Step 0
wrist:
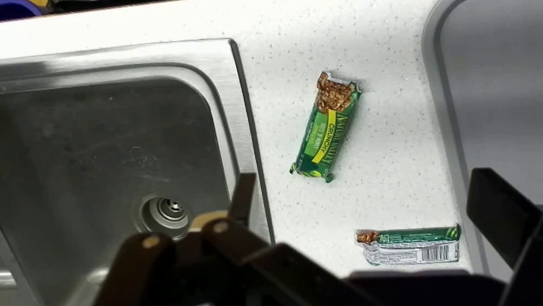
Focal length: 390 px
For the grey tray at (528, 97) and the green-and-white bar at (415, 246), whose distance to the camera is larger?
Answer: the green-and-white bar
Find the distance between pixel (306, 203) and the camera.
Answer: 49.9 centimetres
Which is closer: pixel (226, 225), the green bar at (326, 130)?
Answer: pixel (226, 225)
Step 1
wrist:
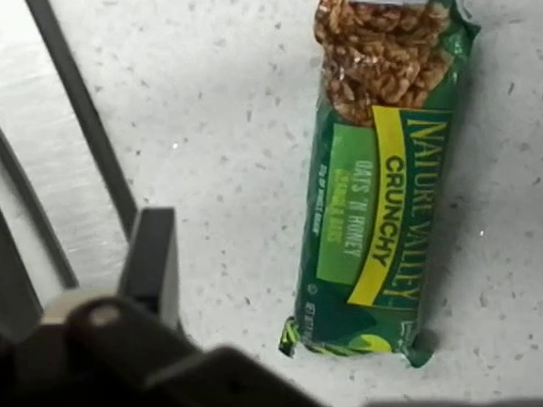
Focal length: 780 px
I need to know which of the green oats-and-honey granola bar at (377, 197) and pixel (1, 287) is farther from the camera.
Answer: pixel (1, 287)
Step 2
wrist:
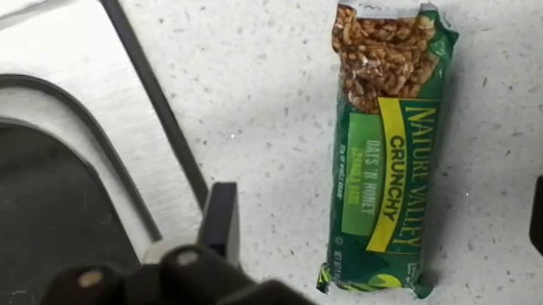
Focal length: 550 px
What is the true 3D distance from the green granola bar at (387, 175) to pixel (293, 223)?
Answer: 5.9 centimetres
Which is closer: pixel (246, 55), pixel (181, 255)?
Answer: pixel (181, 255)
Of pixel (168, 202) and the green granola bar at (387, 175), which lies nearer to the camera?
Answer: the green granola bar at (387, 175)
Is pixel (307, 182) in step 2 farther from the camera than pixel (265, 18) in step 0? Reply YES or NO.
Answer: NO
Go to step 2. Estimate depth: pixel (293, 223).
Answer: 25.8 centimetres
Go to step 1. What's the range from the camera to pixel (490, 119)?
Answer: 25.4 centimetres
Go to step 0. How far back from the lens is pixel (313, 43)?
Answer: 40.8 centimetres
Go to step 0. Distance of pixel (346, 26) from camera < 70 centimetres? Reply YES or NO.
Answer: YES
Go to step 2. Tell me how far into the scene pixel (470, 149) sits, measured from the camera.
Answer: 23.6 centimetres
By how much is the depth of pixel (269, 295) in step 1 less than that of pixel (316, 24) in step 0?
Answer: 11.7 centimetres
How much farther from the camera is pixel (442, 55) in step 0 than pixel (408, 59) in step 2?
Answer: 18.4 centimetres
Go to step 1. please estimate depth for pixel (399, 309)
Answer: 25.5 centimetres
